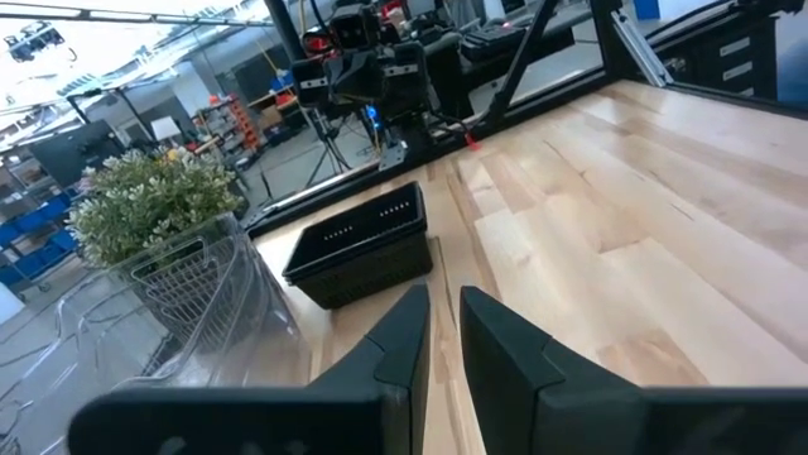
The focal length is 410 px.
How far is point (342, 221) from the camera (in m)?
0.503
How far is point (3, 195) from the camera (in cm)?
331.8
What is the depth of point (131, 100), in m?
3.748
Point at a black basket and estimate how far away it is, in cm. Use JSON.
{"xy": [360, 252], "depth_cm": 40.9}
